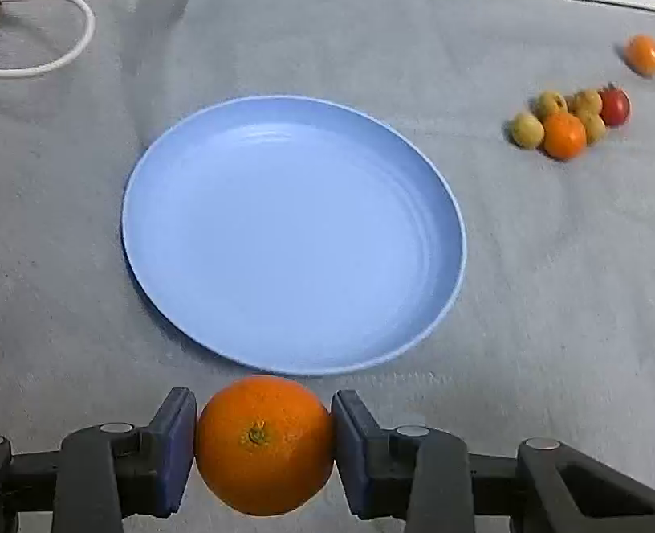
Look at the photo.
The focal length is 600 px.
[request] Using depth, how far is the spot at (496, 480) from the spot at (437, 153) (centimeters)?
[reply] Somewhere around 34.6 cm.
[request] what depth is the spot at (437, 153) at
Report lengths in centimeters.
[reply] Estimated at 41.8 cm.
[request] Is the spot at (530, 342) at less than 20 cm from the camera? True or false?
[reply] false
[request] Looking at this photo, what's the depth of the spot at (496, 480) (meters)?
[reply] It's about 0.096 m away.
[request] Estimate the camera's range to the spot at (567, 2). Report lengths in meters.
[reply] Close to 0.552 m.
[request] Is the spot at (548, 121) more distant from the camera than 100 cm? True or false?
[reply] false
